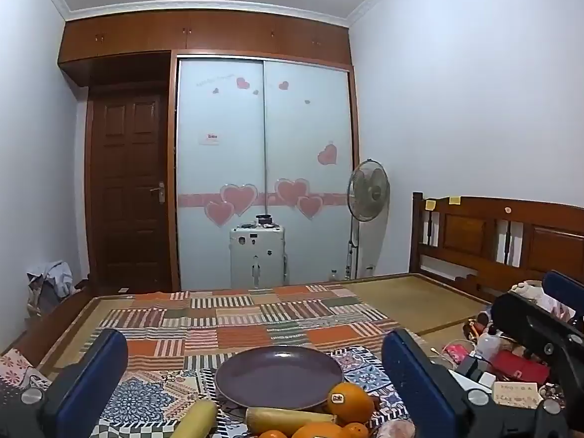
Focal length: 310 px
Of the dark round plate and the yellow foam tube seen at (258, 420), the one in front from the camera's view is the yellow foam tube.
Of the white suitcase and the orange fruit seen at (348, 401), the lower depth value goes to the orange fruit.
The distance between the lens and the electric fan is 1.973 m.
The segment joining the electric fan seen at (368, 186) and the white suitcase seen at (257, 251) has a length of 0.880 m.
